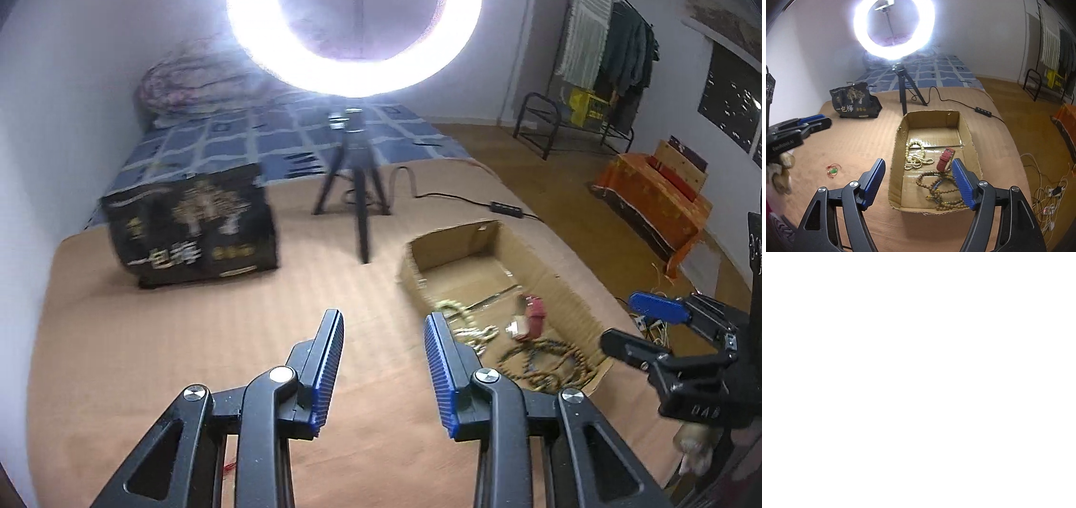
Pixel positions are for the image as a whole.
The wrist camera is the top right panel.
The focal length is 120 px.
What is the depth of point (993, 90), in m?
1.184
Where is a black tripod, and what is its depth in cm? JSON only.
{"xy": [901, 91], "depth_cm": 39.1}
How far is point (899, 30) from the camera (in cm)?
102.2
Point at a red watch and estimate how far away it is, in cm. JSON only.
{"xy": [945, 160], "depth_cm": 23.2}
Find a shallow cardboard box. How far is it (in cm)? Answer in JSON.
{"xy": [897, 155], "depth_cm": 26.8}
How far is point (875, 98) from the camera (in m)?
0.436
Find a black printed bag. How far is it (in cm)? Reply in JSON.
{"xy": [853, 101], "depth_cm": 42.6}
